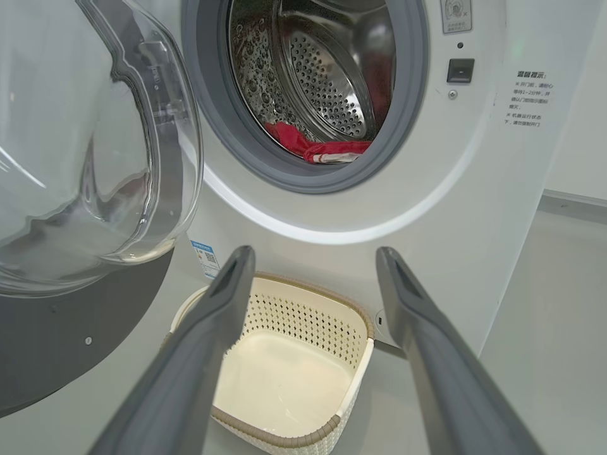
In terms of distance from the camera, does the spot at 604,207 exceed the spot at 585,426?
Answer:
yes
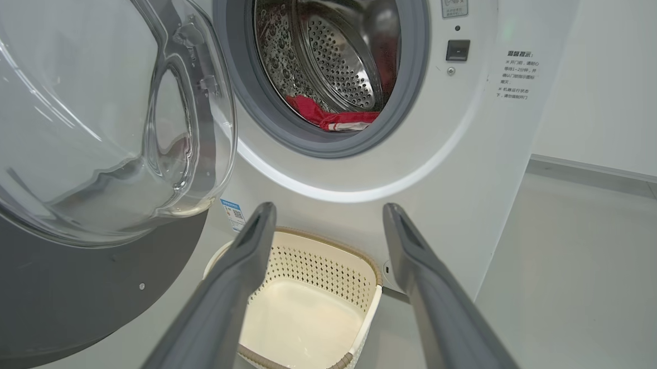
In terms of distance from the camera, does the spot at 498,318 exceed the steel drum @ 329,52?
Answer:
no
